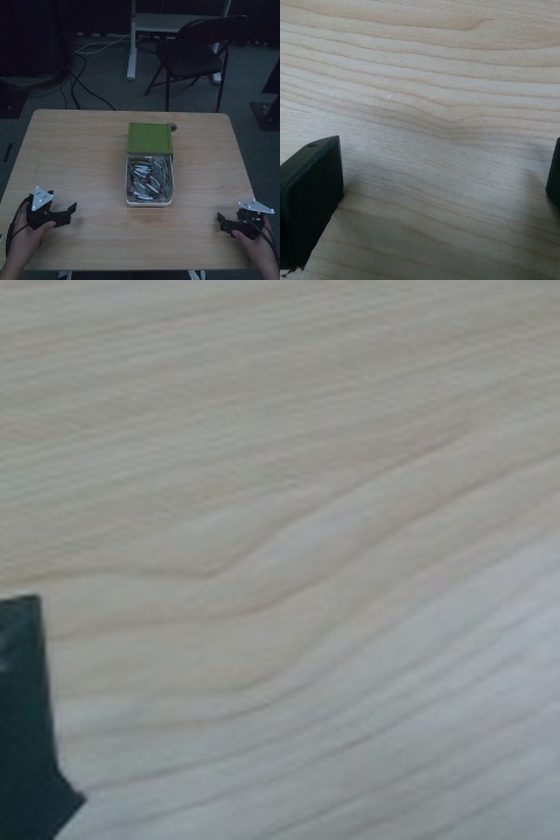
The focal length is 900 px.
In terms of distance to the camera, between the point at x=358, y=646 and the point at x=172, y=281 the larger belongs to the point at x=172, y=281.
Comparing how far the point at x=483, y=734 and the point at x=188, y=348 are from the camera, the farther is the point at x=188, y=348.
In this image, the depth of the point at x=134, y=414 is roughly 0.191 m.
